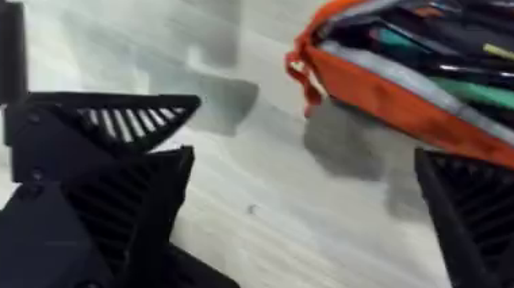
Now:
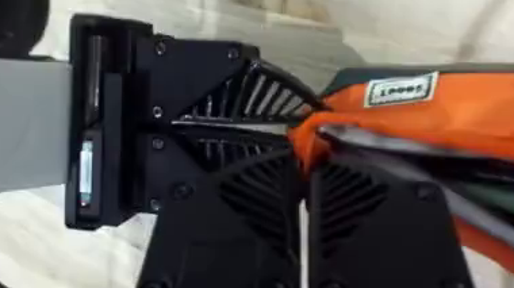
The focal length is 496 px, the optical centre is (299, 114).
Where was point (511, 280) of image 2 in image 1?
hidden
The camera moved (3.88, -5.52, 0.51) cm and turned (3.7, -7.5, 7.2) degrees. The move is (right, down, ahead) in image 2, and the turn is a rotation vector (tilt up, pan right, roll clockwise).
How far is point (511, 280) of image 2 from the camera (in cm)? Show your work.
Same point in image 1: hidden, so can't triangulate
Depth ≈ 29.2 cm
